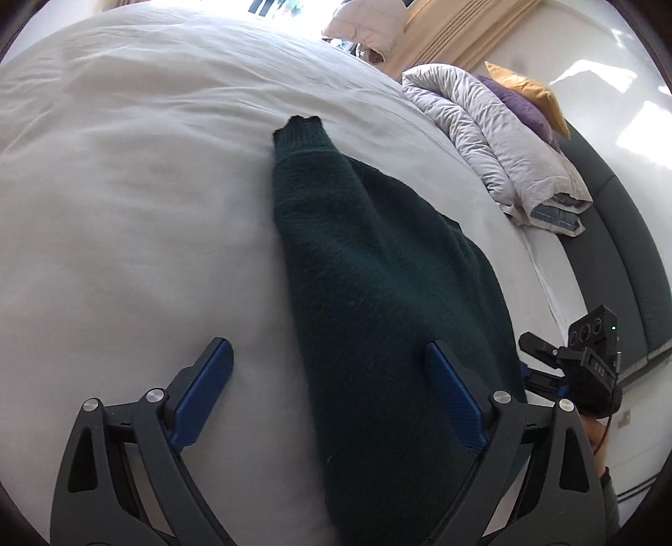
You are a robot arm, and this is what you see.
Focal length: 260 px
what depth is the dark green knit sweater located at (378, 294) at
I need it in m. Somewhere near 0.13 m.
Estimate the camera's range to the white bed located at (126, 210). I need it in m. Maybe 0.12 m.
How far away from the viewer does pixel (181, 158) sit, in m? I'd say 0.16 m.
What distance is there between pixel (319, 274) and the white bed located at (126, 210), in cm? Estimated: 12 cm.
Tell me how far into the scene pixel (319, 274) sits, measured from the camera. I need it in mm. That's 137 mm.
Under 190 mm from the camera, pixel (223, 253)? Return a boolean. True
